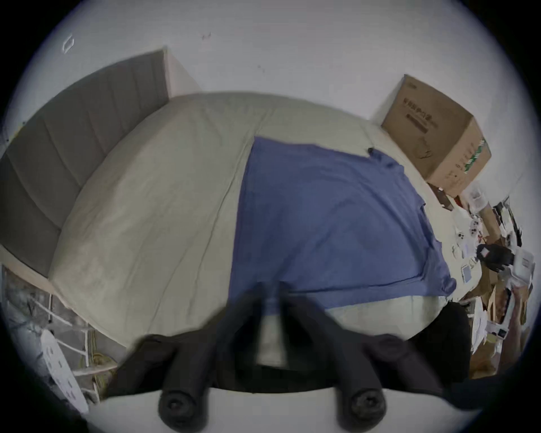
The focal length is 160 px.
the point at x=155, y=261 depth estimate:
22cm
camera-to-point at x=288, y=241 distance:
29cm
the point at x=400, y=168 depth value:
50cm
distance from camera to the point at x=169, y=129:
46cm
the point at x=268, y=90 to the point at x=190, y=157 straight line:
76cm
